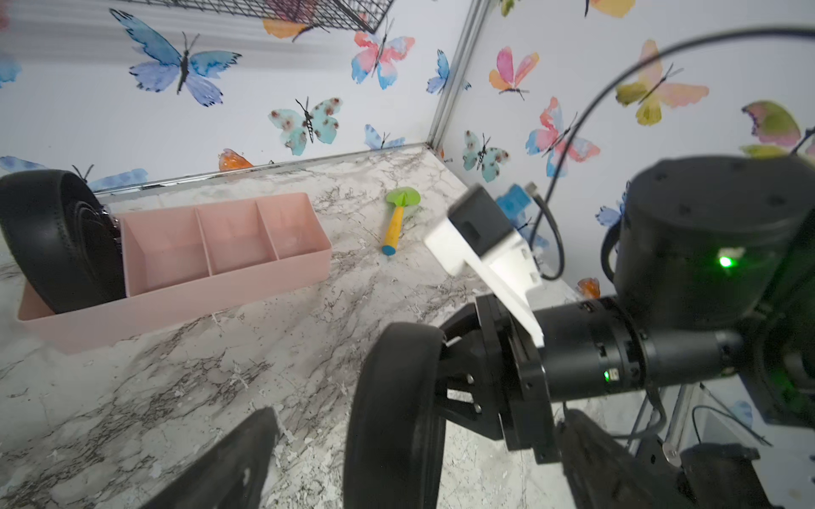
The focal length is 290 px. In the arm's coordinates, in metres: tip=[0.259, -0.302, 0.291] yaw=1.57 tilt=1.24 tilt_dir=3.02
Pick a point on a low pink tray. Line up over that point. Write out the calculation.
Low pink tray: at (188, 264)
Going straight down, the gripper lands at: (323, 502)
Offset right in the image ≈ -0.230 m
Offset up in the image ≈ 0.235 m
Image right, in the arm's axes = (cos(yaw), sin(yaw)) = (cos(1.57), sin(1.57)) = (0.001, 1.000)
Image up, in the arm's axes = (-sin(yaw), cos(yaw)) = (-1.000, 0.001)
Move = offset right × image right + offset up × image up = -0.230 × (0.001, 1.000) + 0.235 × (-1.000, 0.001) = (-0.235, -0.230) m
Target = tip + move = (0.259, -0.302) + (-0.235, -0.230) = (0.024, -0.532) m
Distance to move = √((-0.235)² + (-0.230)²) = 0.329 m
Already lined up (within 0.02 m)? 0.329 ≥ 0.02, so no
